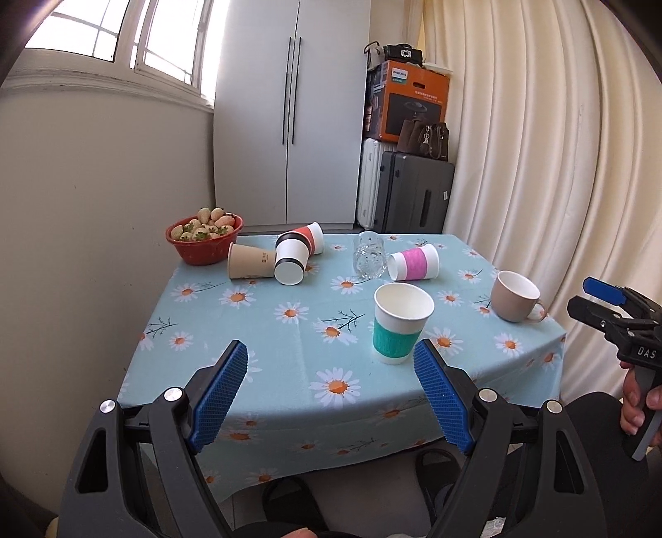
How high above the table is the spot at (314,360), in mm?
0 mm.

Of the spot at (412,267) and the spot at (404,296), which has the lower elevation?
The spot at (412,267).

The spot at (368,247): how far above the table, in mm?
62 mm.

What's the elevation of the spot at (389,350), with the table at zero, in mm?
28 mm.

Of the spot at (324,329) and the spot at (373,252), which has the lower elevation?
The spot at (324,329).

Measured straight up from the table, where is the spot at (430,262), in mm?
52 mm.

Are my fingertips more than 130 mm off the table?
Yes.

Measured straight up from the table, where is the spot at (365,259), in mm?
41 mm.

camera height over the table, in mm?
263 mm.

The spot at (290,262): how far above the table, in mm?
51 mm.

